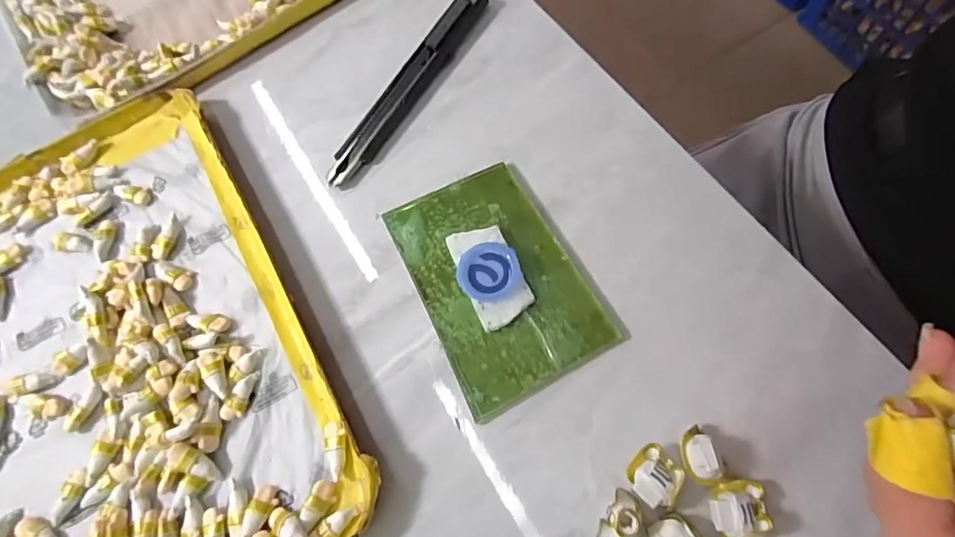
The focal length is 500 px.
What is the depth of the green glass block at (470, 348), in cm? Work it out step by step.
Edges: (457, 181), (552, 384)
Physical size ≈ 10.0 cm
Size in pixels = √((552 − 457)² + (384 − 181)²) = 224 px
Depth = focal length × physical size / size in pixels = 500 × 10.0 / 224 = 22.3 cm
